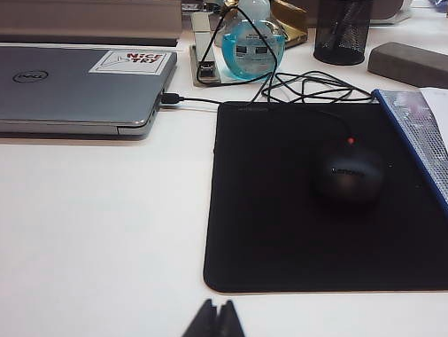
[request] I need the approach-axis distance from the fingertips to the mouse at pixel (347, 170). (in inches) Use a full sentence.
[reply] The fingertips would draw even with the mouse at pixel (347, 170) after a forward move of 8.7 inches.
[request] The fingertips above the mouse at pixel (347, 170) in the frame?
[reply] No.
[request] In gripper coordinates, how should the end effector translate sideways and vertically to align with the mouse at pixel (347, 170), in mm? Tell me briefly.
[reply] Move the gripper 79 millimeters right and 101 millimeters down.
